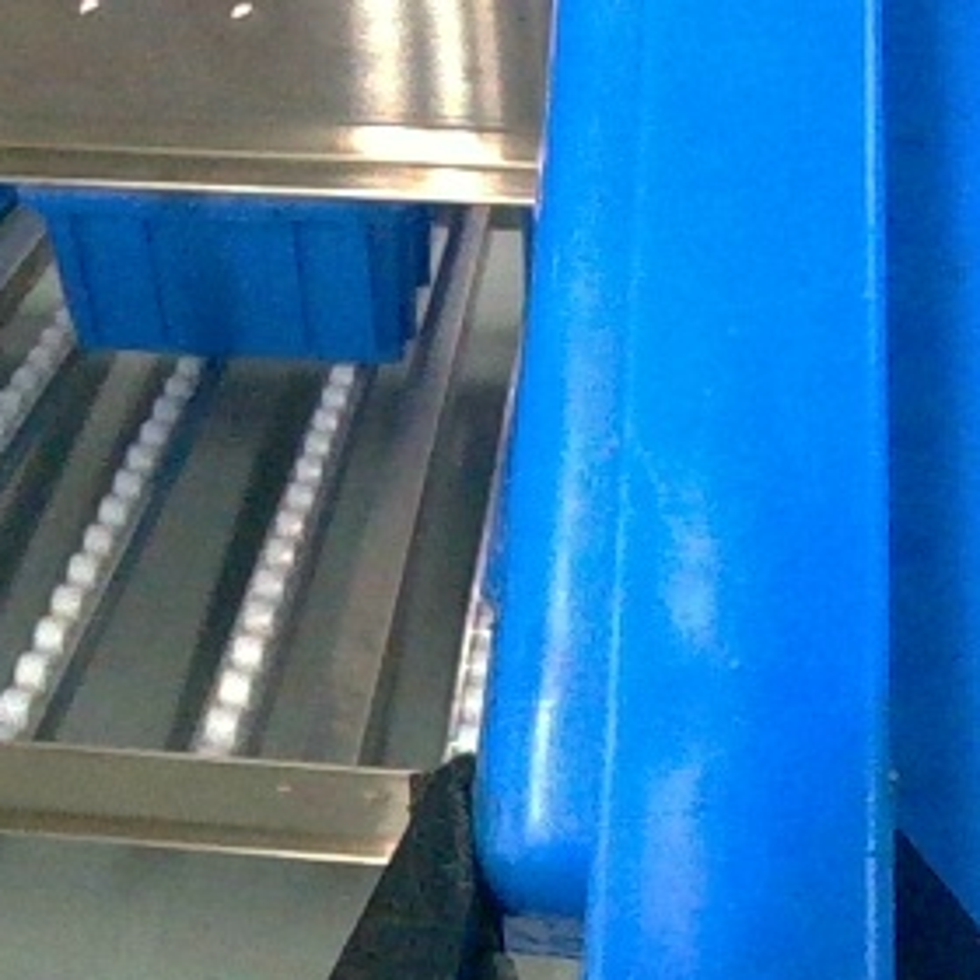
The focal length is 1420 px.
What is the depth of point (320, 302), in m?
1.322
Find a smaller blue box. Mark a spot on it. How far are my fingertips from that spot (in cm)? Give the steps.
Where the fingertips would meet: at (659, 820), depth ~ 10.0 cm
Smaller blue box: at (166, 274), depth ~ 131.1 cm
Ahead = object depth - fingertip depth = 131.1 - 10.0 = 121.1 cm
Right of the fingertips ~ -35.2 cm
Down from the fingertips ~ -23.3 cm
Straight-line distance = sqrt(ahead**2 + right**2 + down**2) = sqrt(121.1**2 + (-35.2)**2 + (-23.3)**2) = 128.2 cm
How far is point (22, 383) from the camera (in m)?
1.284
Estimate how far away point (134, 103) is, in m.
0.584
